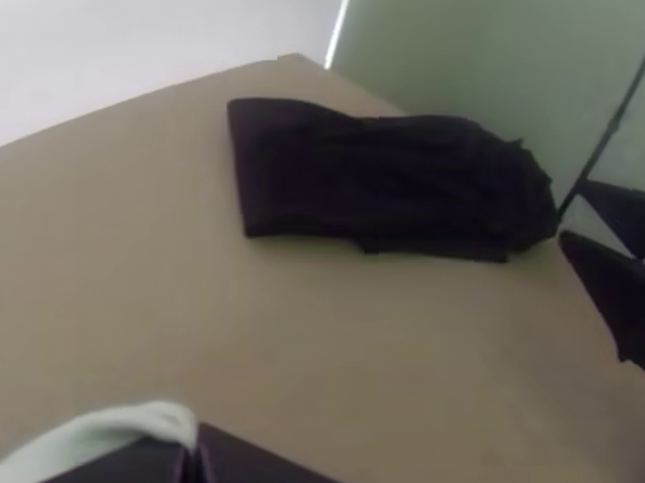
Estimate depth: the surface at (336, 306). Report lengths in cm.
43.2 centimeters
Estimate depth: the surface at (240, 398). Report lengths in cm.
34.5 centimeters
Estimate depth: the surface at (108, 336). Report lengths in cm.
34.7 centimeters
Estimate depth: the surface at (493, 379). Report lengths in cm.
42.7 centimeters
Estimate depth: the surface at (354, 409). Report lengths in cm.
36.6 centimeters
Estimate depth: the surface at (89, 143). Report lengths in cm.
49.7 centimeters
